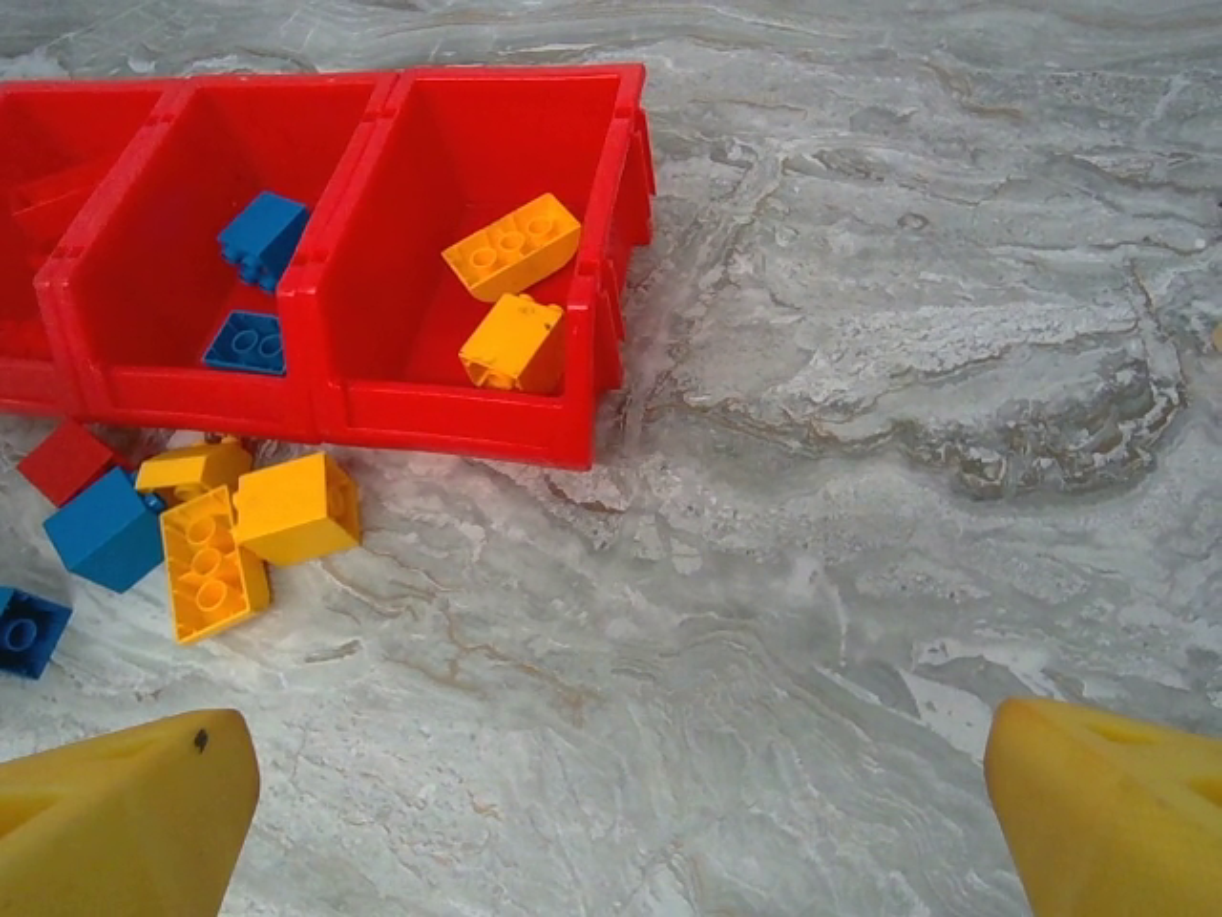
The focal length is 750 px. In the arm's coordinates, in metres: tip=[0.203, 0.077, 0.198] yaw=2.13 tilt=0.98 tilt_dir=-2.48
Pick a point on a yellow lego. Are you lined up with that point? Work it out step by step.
Yellow lego: at (520, 249)
Going straight down, the gripper lands at: (707, 836)
Offset right in the image ≈ -0.067 m
Offset up in the image ≈ 0.254 m
Image right, in the arm's axes = (cos(yaw), sin(yaw)) = (cos(2.13), sin(2.13)) = (-0.531, 0.848)
Image up, in the arm's axes = (-sin(yaw), cos(yaw)) = (-0.848, -0.531)
Move = offset right × image right + offset up × image up = -0.067 × (-0.531, 0.848) + 0.254 × (-0.848, -0.531) = (-0.180, -0.192) m
Target = tip + move = (0.203, 0.077) + (-0.180, -0.192) = (0.023, -0.115) m
Length of the move = √((-0.180)² + (-0.192)²) = 0.263 m
Lined up (within 0.02 m)? 0.263 ≥ 0.02, so no
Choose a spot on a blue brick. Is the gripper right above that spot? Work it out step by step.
Blue brick: at (104, 533)
Going straight down, the gripper lands at: (707, 836)
Offset right in the image ≈ -0.240 m
Offset up in the image ≈ 0.117 m
Image right, in the arm's axes = (cos(yaw), sin(yaw)) = (cos(2.13), sin(2.13)) = (-0.531, 0.848)
Image up, in the arm's axes = (-sin(yaw), cos(yaw)) = (-0.848, -0.531)
Move = offset right × image right + offset up × image up = -0.240 × (-0.531, 0.848) + 0.117 × (-0.848, -0.531) = (0.028, -0.266) m
Target = tip + move = (0.203, 0.077) + (0.028, -0.266) = (0.231, -0.189) m
Length of the move = √(0.028² + (-0.266)²) = 0.267 m
Lined up (within 0.02 m)? 0.267 ≥ 0.02, so no
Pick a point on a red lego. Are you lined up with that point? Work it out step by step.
Red lego: at (69, 459)
Going straight down, the gripper lands at: (707, 836)
Offset right in the image ≈ -0.271 m
Offset up in the image ≈ 0.157 m
Image right, in the arm's axes = (cos(yaw), sin(yaw)) = (cos(2.13), sin(2.13)) = (-0.531, 0.848)
Image up, in the arm's axes = (-sin(yaw), cos(yaw)) = (-0.848, -0.531)
Move = offset right × image right + offset up × image up = -0.271 × (-0.531, 0.848) + 0.157 × (-0.848, -0.531) = (0.011, -0.313) m
Target = tip + move = (0.203, 0.077) + (0.011, -0.313) = (0.214, -0.236) m
Length of the move = √(0.011² + (-0.313)²) = 0.313 m
Lined up (within 0.02 m)? 0.313 ≥ 0.02, so no
